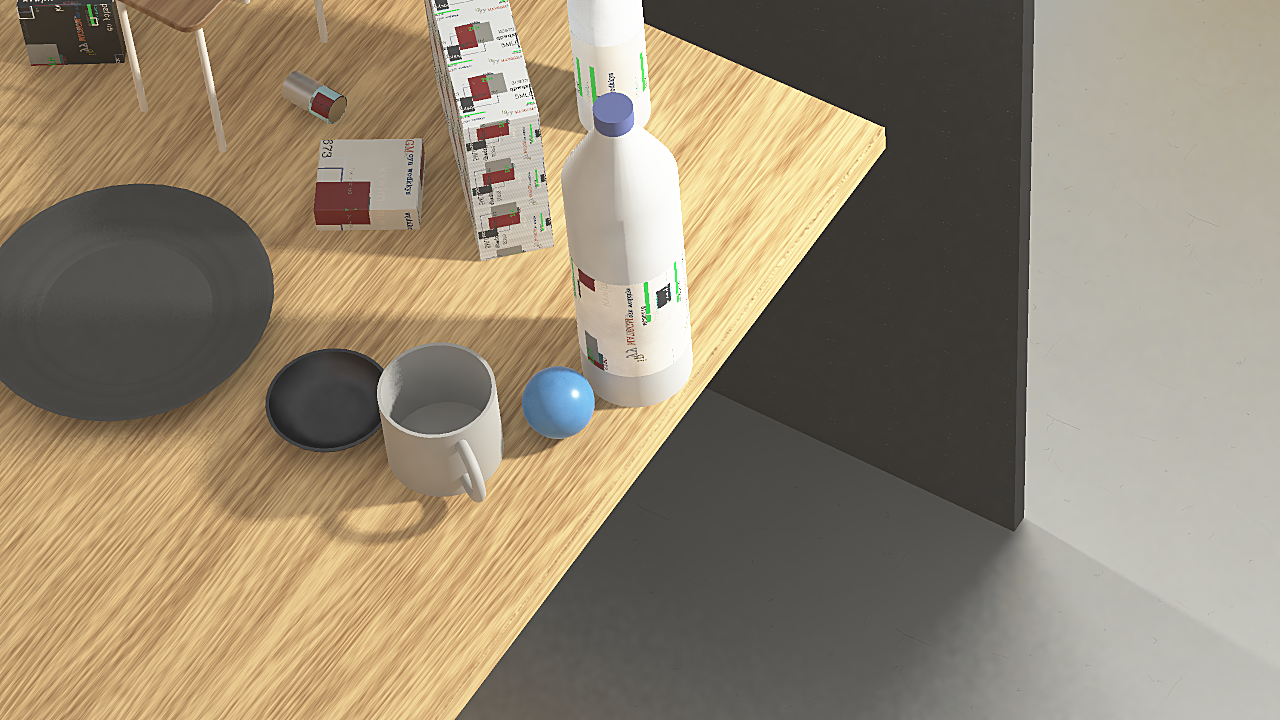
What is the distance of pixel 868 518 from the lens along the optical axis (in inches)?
174.44

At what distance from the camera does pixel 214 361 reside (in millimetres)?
3516

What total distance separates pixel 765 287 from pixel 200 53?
1.613 ft

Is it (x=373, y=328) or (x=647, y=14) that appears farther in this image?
(x=647, y=14)

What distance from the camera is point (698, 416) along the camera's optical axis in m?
4.520

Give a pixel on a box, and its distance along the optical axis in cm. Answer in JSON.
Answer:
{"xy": [71, 31], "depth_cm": 369.7}

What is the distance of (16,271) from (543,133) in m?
0.446

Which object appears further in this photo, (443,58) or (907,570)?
(907,570)

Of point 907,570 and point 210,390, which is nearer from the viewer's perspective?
point 210,390

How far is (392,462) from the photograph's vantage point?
3.441m

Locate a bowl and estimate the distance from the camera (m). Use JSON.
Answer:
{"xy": [325, 400], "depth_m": 3.497}

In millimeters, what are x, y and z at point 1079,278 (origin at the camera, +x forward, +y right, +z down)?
(4599, 456, -85)

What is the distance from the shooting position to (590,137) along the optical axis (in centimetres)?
328.4

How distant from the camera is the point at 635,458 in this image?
11.334 ft

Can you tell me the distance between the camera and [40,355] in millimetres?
3537

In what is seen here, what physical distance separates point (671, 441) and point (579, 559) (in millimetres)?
169

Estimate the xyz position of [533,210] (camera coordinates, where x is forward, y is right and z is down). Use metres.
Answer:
(3.542, -0.085, -0.119)

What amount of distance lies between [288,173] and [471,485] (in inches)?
14.81

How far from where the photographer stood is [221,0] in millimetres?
3539
